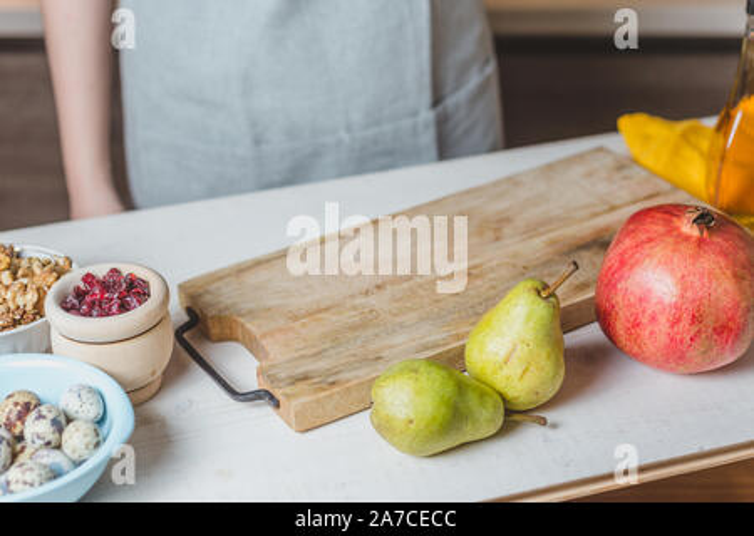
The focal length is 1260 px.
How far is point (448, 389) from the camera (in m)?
0.748
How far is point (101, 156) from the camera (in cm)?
111.6
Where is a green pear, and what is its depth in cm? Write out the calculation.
Location: (521, 345)
Edges: (506, 406), (538, 280)
Size in the image = √((538 − 506)² + (406 − 280)²) = 130 px
Actual size ≈ 8.0 cm
Depth = focal length × actual size / size in the image = 1260 × 8.0 / 130 = 77.5 cm
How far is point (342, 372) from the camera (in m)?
0.802
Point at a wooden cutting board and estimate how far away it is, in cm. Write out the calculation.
Location: (411, 310)
Edges: (215, 340), (677, 190)
Size in the image = √((677 − 215)² + (340 − 190)²) = 486 px
Actual size ≈ 33.9 cm
Depth = focal length × actual size / size in the image = 1260 × 33.9 / 486 = 87.9 cm
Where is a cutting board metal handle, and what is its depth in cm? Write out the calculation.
Location: (215, 372)
Edges: (178, 327), (277, 407)
Size in the image = √((277 − 178)² + (407 − 327)²) = 127 px
Actual size ≈ 8.0 cm
Depth = focal length × actual size / size in the image = 1260 × 8.0 / 127 = 79.4 cm
